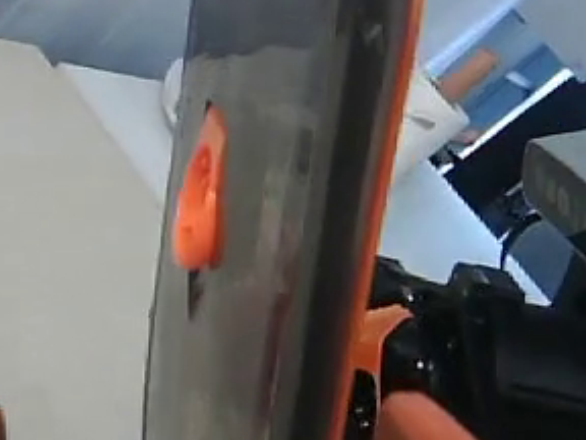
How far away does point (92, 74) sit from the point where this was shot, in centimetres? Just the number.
106.7
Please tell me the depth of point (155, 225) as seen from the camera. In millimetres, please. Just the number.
967
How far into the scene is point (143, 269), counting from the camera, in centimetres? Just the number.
87.3
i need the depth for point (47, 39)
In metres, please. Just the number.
1.045
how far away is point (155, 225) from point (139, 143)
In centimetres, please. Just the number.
11.1
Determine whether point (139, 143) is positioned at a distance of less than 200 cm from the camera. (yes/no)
Yes.
